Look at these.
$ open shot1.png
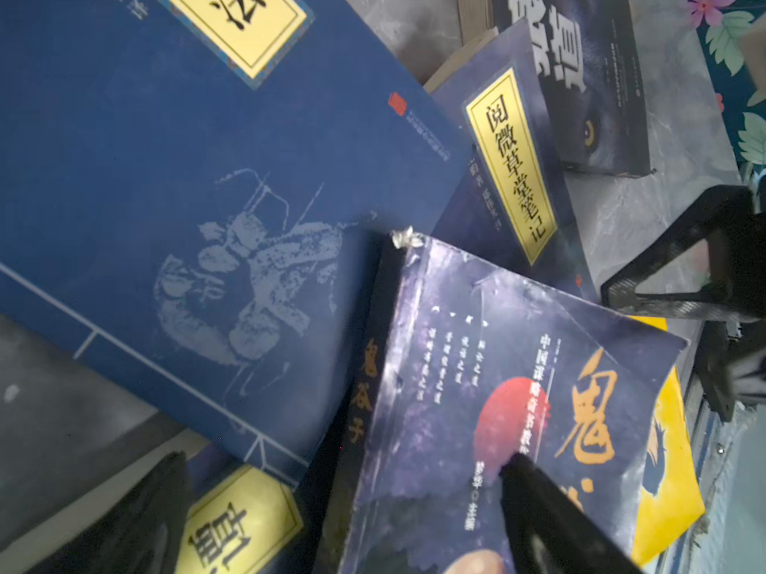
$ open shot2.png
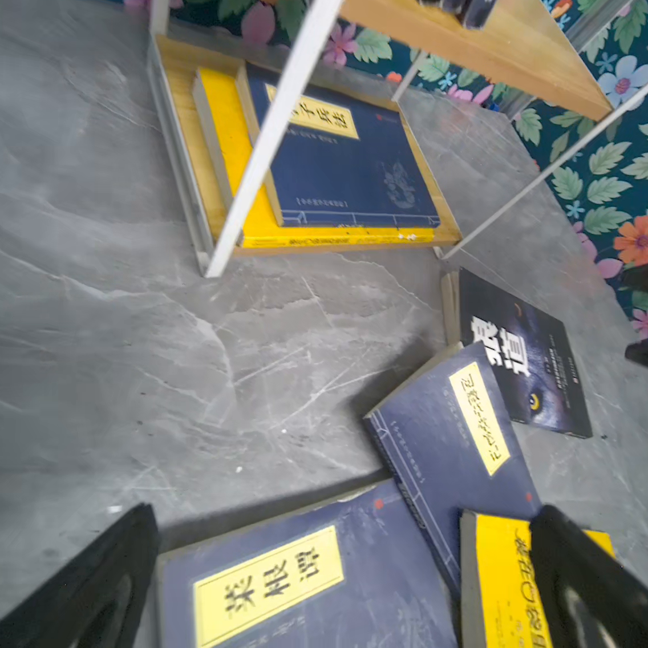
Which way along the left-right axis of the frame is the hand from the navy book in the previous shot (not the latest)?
right
